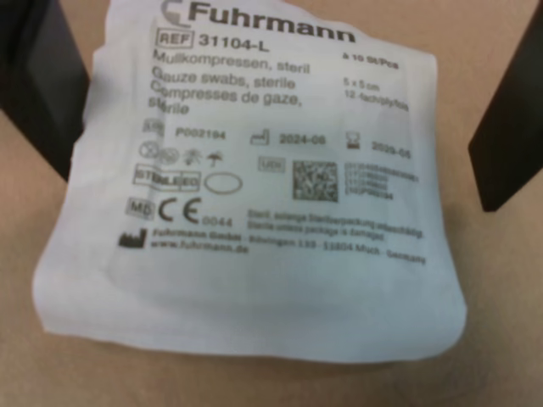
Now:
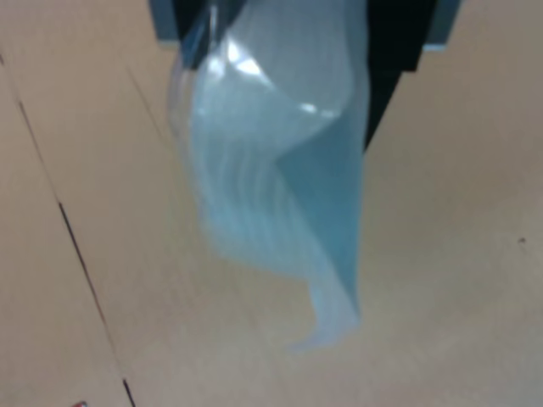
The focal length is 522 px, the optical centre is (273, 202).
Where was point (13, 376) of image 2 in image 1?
out of view
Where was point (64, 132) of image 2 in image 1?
out of view
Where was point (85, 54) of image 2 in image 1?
out of view
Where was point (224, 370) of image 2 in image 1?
out of view
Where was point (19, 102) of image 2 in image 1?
out of view
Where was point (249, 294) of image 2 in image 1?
out of view
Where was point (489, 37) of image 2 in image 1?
out of view
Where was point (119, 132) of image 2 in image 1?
out of view
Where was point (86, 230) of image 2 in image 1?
out of view
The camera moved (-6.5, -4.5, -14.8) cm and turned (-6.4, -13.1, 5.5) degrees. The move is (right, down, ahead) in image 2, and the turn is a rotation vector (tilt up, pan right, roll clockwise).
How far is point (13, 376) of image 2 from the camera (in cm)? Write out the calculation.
In image 1: out of view, so can't triangulate
Estimated depth ≈ 28.4 cm
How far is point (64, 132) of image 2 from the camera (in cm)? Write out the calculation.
In image 1: out of view, so can't triangulate
Estimated depth ≈ 33.5 cm
